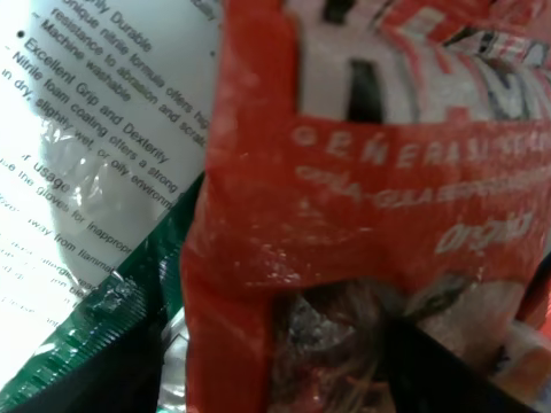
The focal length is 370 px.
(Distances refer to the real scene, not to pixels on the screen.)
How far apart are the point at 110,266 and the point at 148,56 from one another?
4.4 centimetres

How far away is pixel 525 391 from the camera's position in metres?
0.093

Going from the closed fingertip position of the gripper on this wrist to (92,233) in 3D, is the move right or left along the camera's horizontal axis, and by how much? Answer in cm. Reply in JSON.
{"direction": "left", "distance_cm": 3.5}

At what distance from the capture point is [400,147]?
0.062 metres

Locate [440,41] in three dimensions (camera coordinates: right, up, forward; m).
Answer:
(0.033, 0.033, 0.075)

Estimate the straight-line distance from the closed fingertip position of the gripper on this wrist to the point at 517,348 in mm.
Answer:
67

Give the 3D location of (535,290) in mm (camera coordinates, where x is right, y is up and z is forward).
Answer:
(98, -32, 141)

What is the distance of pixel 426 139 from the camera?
0.064m

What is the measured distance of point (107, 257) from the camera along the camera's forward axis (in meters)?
0.078

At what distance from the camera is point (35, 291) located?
0.079 metres

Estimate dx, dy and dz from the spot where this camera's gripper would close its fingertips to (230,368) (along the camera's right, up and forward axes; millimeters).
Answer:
(-6, 4, -26)

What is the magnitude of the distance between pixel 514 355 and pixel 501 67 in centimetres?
7.3

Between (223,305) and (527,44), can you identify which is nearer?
(223,305)

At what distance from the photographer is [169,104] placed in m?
0.074

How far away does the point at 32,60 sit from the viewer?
6.6 cm

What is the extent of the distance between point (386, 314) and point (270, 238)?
1.35 inches

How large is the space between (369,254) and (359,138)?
0.84 inches

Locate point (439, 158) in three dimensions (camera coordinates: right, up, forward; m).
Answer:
(0.029, 0.008, 0.066)

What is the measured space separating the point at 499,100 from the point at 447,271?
37 mm

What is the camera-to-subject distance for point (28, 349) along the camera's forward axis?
0.083 m

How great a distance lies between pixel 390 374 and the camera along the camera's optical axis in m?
0.089

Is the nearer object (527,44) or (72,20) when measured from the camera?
(72,20)
